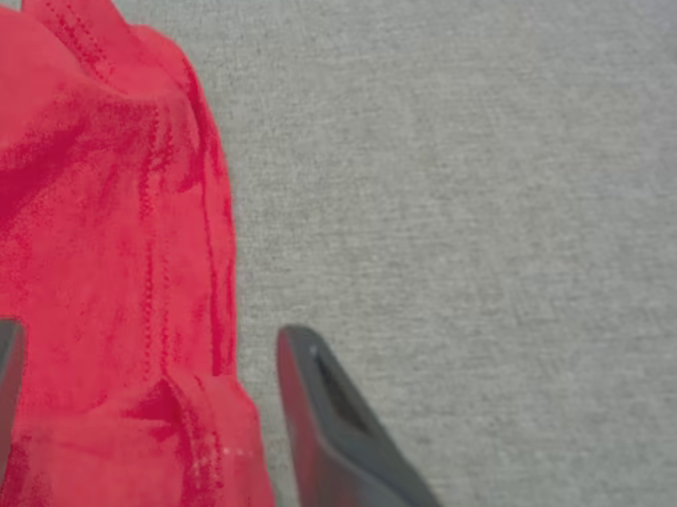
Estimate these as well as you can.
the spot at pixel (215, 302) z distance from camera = 164 mm
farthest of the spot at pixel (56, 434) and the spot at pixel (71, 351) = the spot at pixel (71, 351)
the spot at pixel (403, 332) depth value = 169 mm
